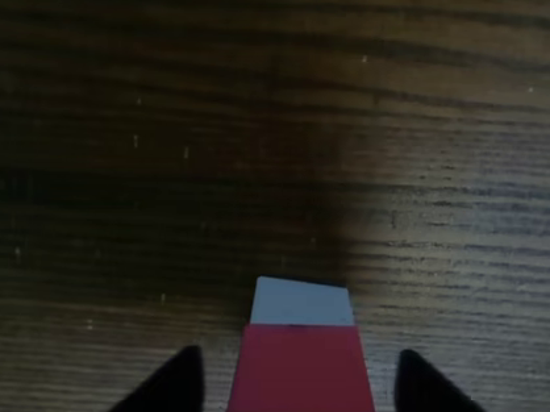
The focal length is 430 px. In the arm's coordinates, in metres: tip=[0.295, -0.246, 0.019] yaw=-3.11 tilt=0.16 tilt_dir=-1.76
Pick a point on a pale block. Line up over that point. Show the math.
Pale block: at (303, 302)
Spot straight below the gripper: (294, 309)
Gap right in the image ≈ 0.002 m
Gap up in the image ≈ 0.009 m
Image right, in the arm's axes = (cos(yaw), sin(yaw)) = (cos(-3.11), sin(-3.11)) = (-1.000, -0.032)
Image up, in the arm's axes = (-sin(yaw), cos(yaw)) = (0.032, -1.000)
Move = gap right × image right + gap up × image up = 0.002 × (-1.000, -0.032) + 0.009 × (0.032, -1.000) = (-0.002, -0.009) m
New position = tip + move = (0.295, -0.246) + (-0.002, -0.009) = (0.293, -0.255) m
Length of the move = √((-0.002)² + (-0.009)²) = 0.009 m
Lined up to begin with (within 0.02 m)? 0.009 < 0.02, so yes
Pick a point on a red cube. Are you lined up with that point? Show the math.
Red cube: at (303, 390)
Spot straight below the gripper: (294, 309)
Gap right in the image ≈ 0.000 m
Gap up in the image ≈ 0.011 m (measured in the arm's xy plane; from this camera angle, the point appears below the landing spot)
Image right, in the arm's axes = (cos(yaw), sin(yaw)) = (cos(-3.11), sin(-3.11)) = (-1.000, -0.032)
Image up, in the arm's axes = (-sin(yaw), cos(yaw)) = (0.032, -1.000)
Move = gap right × image right + gap up × image up = 0.000 × (-1.000, -0.032) + 0.011 × (0.032, -1.000) = (0.000, -0.011) m
New position = tip + move = (0.295, -0.246) + (0.000, -0.011) = (0.295, -0.257) m
Length of the move = √(0.000² + (-0.011)²) = 0.011 m
Lined up (within 0.02 m)? 0.011 < 0.02, so yes
